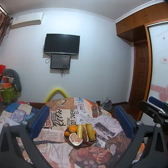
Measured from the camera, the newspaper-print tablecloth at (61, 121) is 56.7 centimeters away.
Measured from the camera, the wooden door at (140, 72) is 184.1 centimeters away.
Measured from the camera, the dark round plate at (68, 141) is 34.6 centimeters away.
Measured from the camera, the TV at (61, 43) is 142.7 centimeters away.
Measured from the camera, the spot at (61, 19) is 134.7 centimeters away.
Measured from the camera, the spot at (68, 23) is 142.0 centimeters away.
